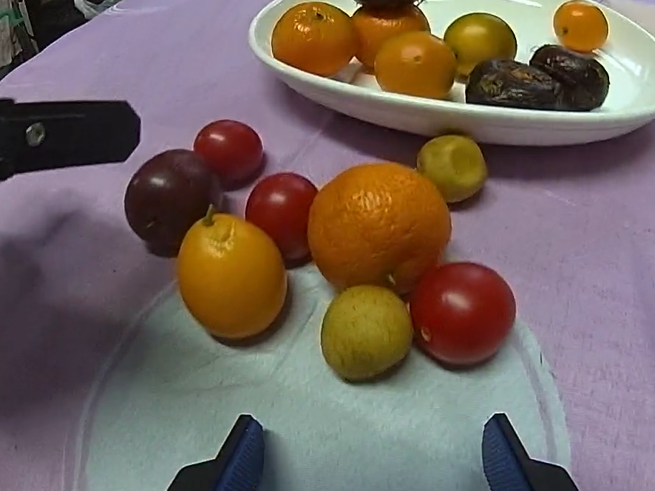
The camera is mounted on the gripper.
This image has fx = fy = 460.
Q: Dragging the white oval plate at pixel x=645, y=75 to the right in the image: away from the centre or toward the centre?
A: away from the centre
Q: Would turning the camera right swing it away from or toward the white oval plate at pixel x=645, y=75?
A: toward
